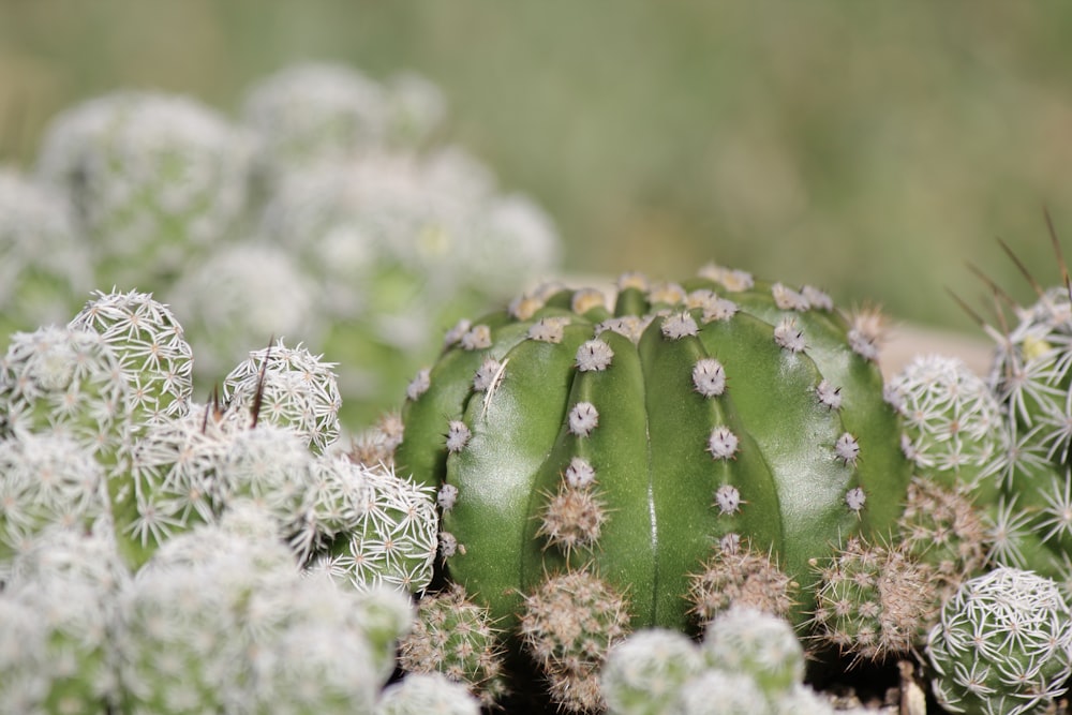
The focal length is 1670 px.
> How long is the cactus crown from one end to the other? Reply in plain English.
It's about 8.0 cm long.
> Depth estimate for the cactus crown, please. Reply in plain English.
I'd say 26.5 cm.
